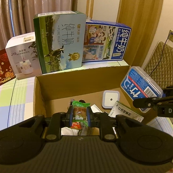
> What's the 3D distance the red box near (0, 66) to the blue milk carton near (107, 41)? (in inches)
21.5 inches
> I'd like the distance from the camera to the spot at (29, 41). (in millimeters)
309 millimeters
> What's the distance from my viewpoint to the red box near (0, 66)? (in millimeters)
316 millimeters
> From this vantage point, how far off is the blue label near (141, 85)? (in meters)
0.167 meters
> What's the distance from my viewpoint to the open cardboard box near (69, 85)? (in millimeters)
331 millimeters
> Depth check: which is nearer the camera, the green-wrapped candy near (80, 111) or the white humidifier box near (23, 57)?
the green-wrapped candy
